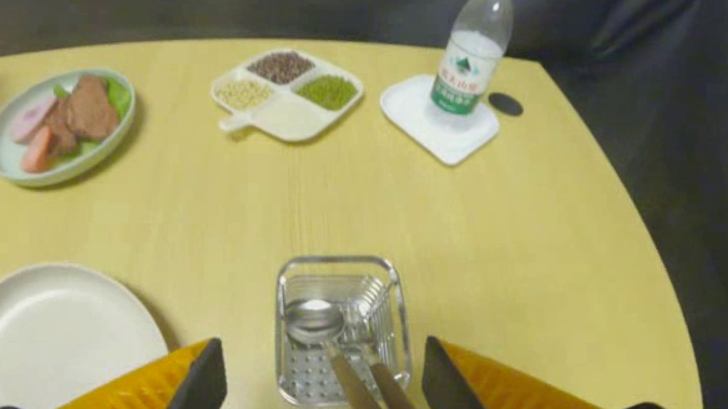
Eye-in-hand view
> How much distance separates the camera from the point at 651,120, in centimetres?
66.6 centimetres
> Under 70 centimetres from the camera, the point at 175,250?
yes
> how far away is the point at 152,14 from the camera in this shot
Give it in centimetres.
54.4 centimetres
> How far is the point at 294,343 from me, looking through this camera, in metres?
0.285 metres
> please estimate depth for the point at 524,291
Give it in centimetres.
38.3 centimetres
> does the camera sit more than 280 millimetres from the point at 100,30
yes
